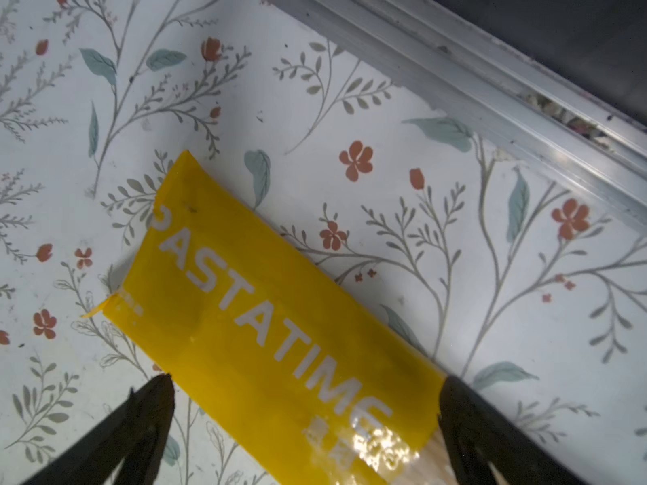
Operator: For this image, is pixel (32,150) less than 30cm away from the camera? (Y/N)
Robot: Y.
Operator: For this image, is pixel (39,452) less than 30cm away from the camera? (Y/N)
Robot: Y.
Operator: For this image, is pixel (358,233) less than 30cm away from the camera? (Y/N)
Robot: Y.
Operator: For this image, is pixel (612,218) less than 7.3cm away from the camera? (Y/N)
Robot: N.
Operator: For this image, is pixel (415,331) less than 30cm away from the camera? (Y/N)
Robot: Y.
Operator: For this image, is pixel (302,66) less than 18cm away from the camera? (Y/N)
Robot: Y.
